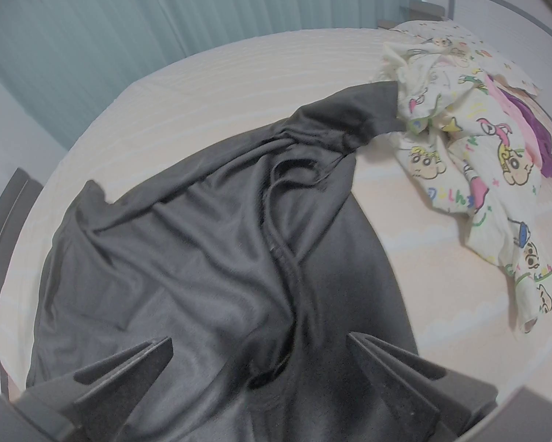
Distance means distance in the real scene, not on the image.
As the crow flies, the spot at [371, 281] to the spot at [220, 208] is 144 mm.
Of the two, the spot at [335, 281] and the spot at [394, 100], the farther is the spot at [394, 100].
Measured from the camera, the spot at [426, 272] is 127 mm away.
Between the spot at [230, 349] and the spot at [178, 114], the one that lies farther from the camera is the spot at [178, 114].
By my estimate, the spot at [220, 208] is 178 mm from the camera.
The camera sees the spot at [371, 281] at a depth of 123 mm.
